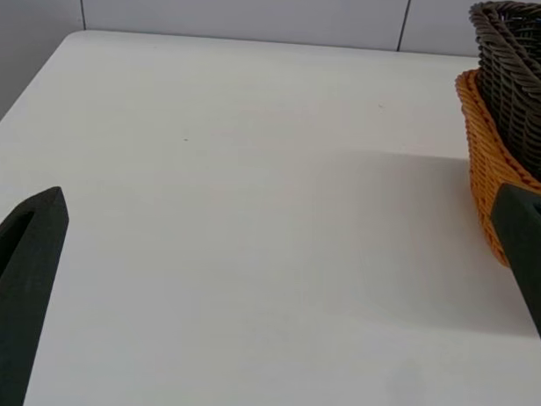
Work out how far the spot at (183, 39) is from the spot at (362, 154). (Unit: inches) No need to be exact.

12 in

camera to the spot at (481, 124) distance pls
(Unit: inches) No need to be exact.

16 in

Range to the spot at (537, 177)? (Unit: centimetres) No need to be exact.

37 cm

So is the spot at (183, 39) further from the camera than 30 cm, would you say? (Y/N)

Y

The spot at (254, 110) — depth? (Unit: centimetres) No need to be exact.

58 cm

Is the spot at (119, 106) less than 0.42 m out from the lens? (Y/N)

N

